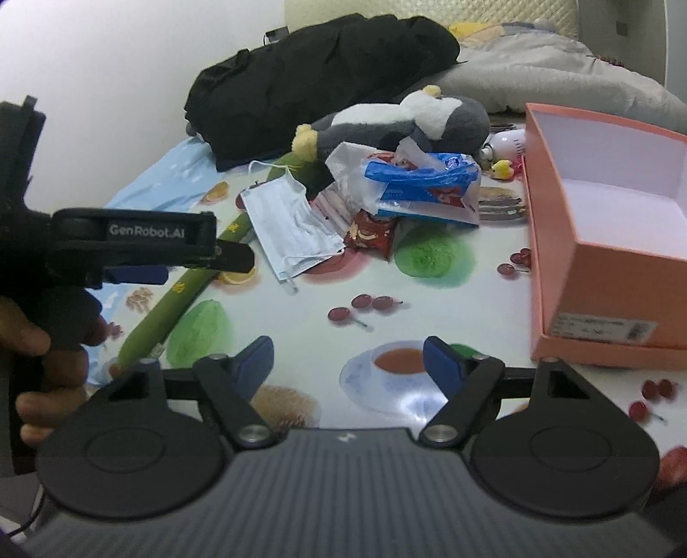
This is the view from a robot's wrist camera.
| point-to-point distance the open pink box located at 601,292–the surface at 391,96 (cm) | 55.6 |
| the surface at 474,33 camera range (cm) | 108.6 |
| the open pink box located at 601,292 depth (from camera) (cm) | 15.9 |
